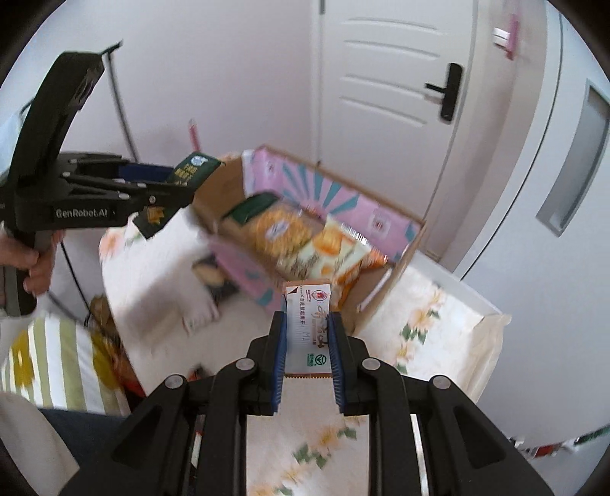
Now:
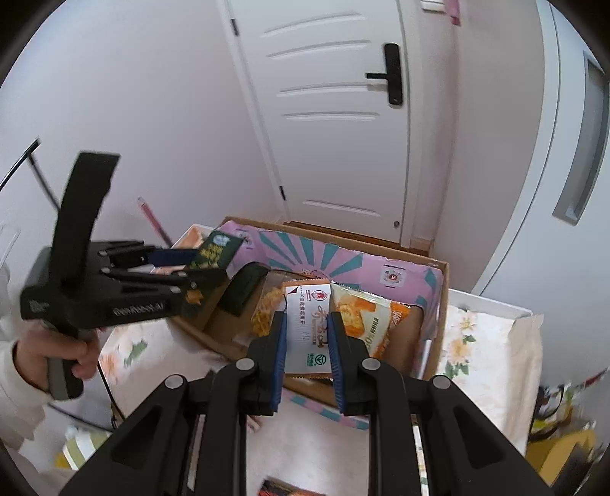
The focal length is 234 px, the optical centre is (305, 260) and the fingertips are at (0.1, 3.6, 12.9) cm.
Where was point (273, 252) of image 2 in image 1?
[289, 183]
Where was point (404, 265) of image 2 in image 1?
[390, 215]
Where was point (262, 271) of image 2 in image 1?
[274, 198]
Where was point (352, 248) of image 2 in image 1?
[351, 189]
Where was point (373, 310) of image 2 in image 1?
[353, 244]
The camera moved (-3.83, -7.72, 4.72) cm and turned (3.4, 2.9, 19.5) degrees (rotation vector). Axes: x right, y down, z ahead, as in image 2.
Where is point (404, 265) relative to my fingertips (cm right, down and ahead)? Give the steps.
In image 1: (390, 215)
Lens distortion: too large to triangulate
Depth by eye ~ 24.2 cm
Right of the camera ~ 10.9 cm
Down from the camera ~ 0.5 cm
From the fingertips = (right, down, depth) - fingertips = (10.9, 0.5, 24.2) - (0.1, 3.6, 12.9) = (10.8, -3.1, 11.3) cm
Would the fingertips close on that exact spot? no
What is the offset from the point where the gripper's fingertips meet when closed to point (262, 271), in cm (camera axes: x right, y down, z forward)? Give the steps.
In image 1: (274, 198)
Lens distortion: small
With the camera's turn undone = (274, 198) rotated by (-3.4, -2.9, -19.5) degrees = (246, 228)
Shift in y = 228 - 271 = -43 px
Pixels from centre = 228 - 260 = -32 px
Depth = (focal length * move down - pixels from centre * move ahead) / shift = (234 * (-7.72) - (-32) * 4.72) / (-43) = (-1806.48 - (-151.04)) / (-43) = -1655.44 / (-43) = 38.5 cm
Right of the camera ~ -7.2 cm
Down from the camera ~ 1.7 cm
From the fingertips = (right, down, depth) - fingertips = (-7.2, 1.7, 38.5) - (0.1, 3.6, 12.9) = (-7.3, -1.9, 25.6) cm
Would the fingertips close on that exact spot? no
